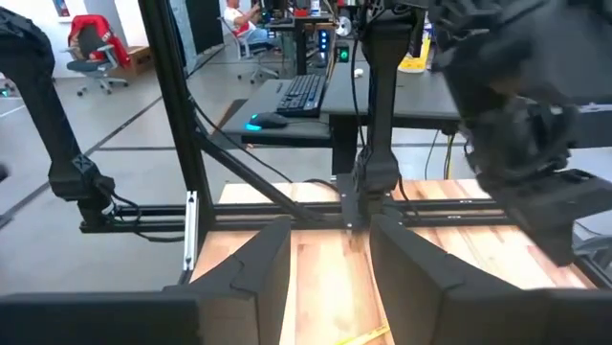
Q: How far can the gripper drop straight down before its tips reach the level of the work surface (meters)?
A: The tips are 0.388 m up.
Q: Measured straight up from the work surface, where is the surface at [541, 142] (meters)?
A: It's 0.347 m up.
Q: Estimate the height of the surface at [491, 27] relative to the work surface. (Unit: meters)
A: It's 0.431 m up.
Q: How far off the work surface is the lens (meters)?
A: The camera is at 0.462 m.
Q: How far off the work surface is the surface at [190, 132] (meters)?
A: Its height is 0.227 m.
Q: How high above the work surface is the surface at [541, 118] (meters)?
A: It's 0.364 m up.
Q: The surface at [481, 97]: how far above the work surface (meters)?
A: It's 0.378 m up.
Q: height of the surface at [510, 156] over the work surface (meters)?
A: It's 0.333 m up.
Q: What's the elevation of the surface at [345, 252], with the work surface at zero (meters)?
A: Its height is 0.000 m.
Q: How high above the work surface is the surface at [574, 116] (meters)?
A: It's 0.368 m up.
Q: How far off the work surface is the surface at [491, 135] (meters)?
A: Its height is 0.347 m.
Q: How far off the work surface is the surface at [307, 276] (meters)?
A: It's 0.000 m up.
